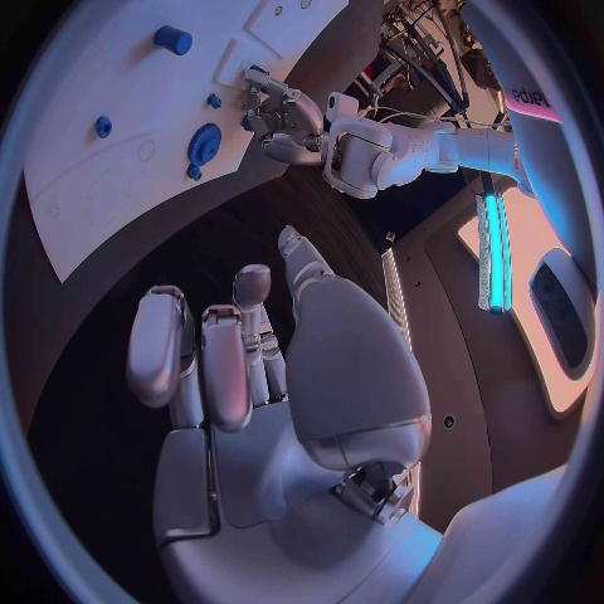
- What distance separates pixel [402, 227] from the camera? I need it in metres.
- about 2.61 m
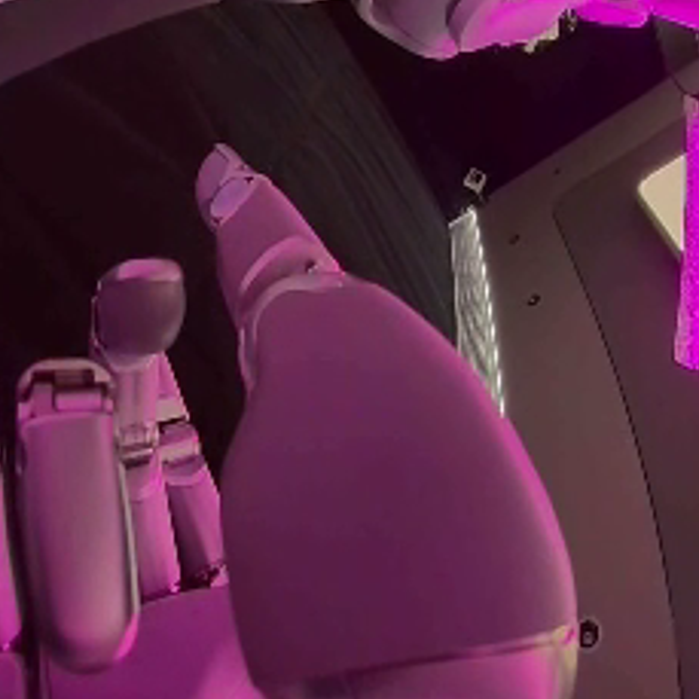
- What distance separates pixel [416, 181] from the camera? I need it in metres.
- about 2.87 m
